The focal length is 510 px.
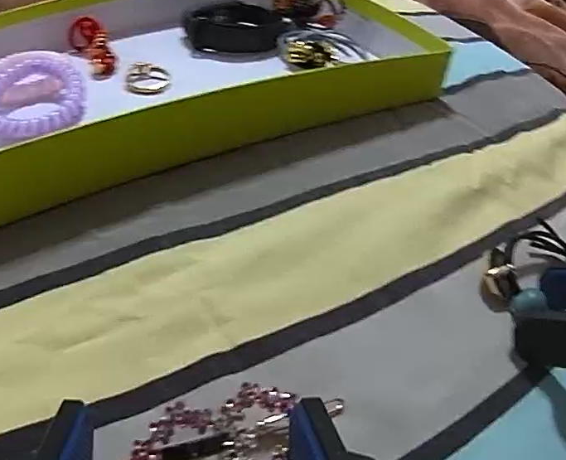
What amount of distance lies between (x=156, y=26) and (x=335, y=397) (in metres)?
0.264

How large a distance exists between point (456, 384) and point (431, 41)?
0.209m

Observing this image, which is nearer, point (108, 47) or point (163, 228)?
point (163, 228)

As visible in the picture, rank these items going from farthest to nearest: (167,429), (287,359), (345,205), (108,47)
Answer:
(108,47)
(345,205)
(287,359)
(167,429)

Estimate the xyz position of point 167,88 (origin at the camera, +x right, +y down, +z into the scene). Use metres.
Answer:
(-0.056, -0.073, 0.249)

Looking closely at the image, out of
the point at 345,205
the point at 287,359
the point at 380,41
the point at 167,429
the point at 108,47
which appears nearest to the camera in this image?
the point at 167,429

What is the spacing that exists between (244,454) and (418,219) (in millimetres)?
119

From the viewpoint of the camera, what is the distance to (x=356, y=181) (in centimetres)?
21.3

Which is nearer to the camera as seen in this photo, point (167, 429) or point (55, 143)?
point (167, 429)

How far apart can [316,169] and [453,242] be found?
65 millimetres

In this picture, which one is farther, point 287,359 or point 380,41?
point 380,41

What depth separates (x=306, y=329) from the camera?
0.155 meters

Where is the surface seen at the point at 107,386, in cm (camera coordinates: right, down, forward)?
(-4.8, 4.3, 13.0)

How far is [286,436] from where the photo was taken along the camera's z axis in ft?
0.419

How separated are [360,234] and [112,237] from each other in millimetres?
90

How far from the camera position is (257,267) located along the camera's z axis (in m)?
0.170

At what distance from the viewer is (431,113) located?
27.0cm

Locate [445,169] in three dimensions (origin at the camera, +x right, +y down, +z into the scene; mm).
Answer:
(76, -29, 229)

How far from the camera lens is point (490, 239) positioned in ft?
0.661

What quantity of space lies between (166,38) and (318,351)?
0.747 feet

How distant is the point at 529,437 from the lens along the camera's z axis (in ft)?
0.456

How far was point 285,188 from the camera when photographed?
0.204 m

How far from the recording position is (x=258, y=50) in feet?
0.939
